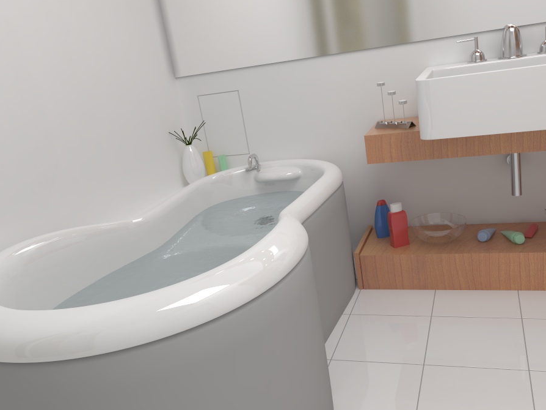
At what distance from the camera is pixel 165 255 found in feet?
6.77

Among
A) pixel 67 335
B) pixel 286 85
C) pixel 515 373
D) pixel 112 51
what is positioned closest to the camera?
pixel 67 335

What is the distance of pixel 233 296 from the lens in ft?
3.95

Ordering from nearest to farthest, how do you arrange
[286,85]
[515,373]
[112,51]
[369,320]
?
[515,373] < [369,320] < [112,51] < [286,85]

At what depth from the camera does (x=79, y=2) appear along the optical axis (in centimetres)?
220

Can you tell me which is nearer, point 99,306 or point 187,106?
point 99,306

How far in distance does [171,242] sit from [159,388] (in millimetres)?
1090

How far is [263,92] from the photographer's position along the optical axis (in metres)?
2.72

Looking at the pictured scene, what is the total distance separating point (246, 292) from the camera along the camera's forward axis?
1.22 m

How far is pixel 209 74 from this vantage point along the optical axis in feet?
9.15

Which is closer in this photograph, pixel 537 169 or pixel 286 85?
pixel 537 169

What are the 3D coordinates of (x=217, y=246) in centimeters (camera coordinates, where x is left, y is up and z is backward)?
(21, -16, -207)

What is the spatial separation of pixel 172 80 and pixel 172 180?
0.52 m

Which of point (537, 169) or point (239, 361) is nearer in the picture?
point (239, 361)

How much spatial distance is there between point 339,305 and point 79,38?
152cm

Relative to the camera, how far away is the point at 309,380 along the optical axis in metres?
1.44

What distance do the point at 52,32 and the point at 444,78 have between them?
4.79 feet

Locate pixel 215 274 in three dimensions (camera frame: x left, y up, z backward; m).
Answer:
(0.13, -0.16, -1.23)

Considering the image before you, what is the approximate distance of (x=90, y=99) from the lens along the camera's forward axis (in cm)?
224

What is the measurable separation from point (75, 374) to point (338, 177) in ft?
4.75

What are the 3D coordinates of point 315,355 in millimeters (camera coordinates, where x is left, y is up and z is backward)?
(-117, -414, -1490)

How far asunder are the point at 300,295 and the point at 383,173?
1.38m

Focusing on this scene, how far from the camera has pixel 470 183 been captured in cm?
251
